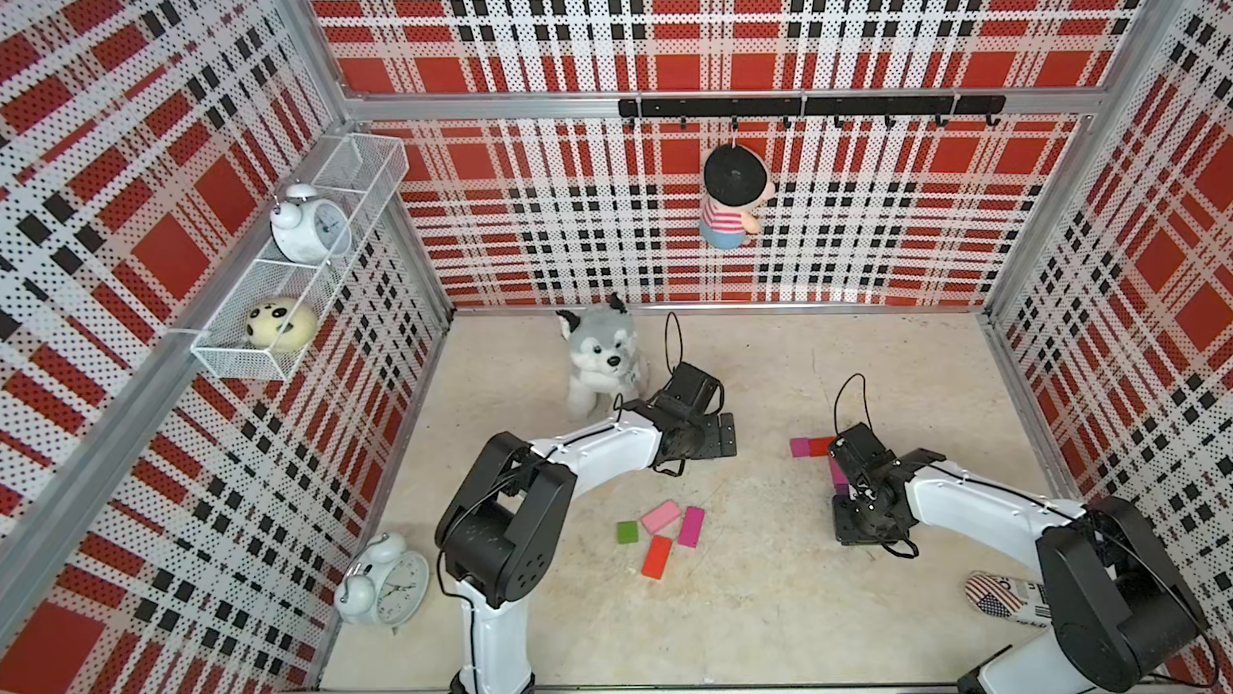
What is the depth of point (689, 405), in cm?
78.2
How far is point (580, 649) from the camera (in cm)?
82.1
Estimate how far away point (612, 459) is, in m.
0.621
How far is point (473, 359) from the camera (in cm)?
115.8
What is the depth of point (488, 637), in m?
0.565
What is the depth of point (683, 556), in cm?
90.1
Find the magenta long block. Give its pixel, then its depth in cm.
(692, 525), 93.4 cm
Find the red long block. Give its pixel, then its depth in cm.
(659, 549), 90.1 cm
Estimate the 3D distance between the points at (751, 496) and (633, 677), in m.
0.324
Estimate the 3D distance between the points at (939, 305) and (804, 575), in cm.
70.2
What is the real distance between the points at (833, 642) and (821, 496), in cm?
22.7
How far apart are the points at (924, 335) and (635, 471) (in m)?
0.775
